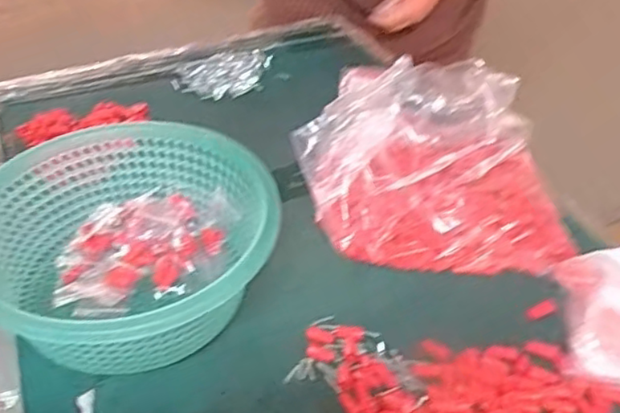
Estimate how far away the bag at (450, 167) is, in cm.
64.9
